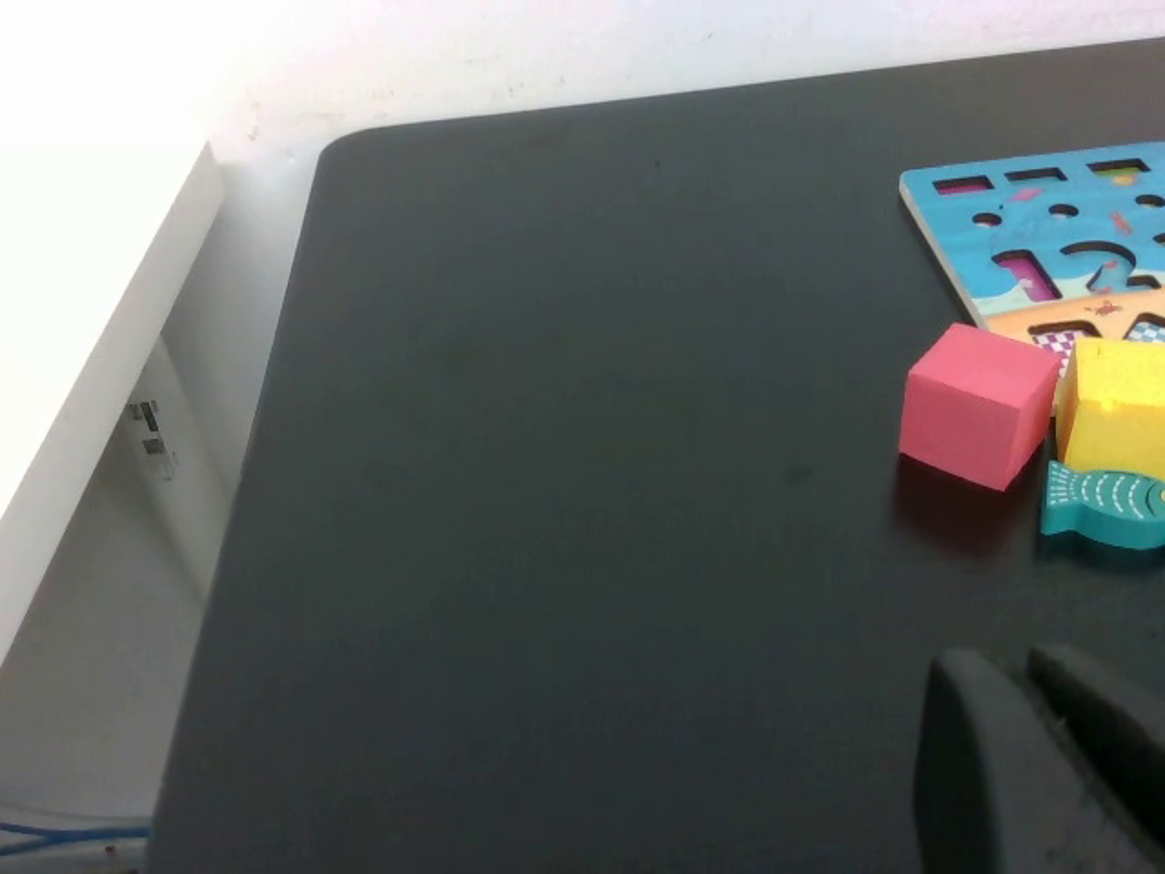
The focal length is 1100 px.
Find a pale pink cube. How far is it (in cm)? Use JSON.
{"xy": [980, 392], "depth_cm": 34.4}
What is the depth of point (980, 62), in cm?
62.5
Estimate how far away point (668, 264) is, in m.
0.487
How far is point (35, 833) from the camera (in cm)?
91.8
